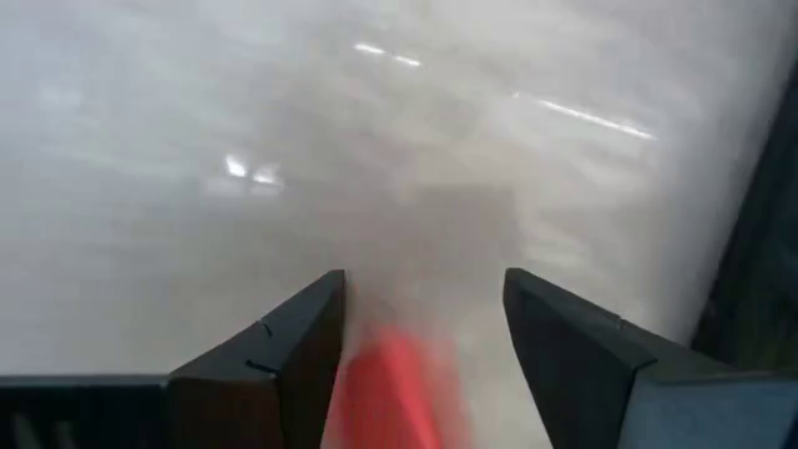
Question: What distance is the red block at (398, 393) from the robot's fingertips (mm)? Format: JSON
Answer: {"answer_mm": 40}

